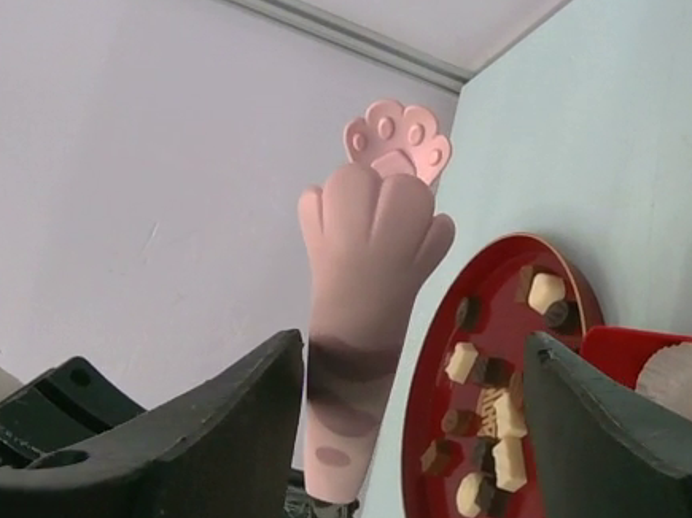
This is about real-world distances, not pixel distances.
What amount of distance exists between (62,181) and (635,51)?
0.632m

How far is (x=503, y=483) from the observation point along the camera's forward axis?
45.0 cm

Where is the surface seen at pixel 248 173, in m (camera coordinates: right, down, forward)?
(-0.122, -0.108, 0.816)

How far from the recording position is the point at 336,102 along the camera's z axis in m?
0.853

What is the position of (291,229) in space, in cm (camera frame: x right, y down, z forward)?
(-6.8, -3.8, 82.3)

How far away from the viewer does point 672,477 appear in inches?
2.40

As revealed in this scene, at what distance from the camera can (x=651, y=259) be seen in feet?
1.280

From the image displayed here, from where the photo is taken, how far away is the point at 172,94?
0.802 metres

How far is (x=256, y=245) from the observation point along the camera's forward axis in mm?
810

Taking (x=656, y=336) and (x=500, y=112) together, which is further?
(x=500, y=112)

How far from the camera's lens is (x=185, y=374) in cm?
77.6

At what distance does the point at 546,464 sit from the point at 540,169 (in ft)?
1.636

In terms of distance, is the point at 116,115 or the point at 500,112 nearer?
the point at 500,112

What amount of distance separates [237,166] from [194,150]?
55 millimetres

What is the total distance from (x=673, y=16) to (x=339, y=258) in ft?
1.397

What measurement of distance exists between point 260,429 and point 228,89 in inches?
29.93

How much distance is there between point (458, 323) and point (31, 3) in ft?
2.037

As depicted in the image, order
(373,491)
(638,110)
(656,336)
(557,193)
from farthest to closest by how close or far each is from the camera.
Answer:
(373,491) > (557,193) > (638,110) > (656,336)

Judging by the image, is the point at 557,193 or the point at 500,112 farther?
the point at 500,112

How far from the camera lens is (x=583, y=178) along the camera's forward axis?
50.0 centimetres

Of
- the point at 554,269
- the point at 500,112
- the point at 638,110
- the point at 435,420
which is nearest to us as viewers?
the point at 638,110

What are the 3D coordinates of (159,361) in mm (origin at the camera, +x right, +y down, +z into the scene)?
(-221, 124, 771)

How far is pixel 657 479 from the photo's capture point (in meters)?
0.063
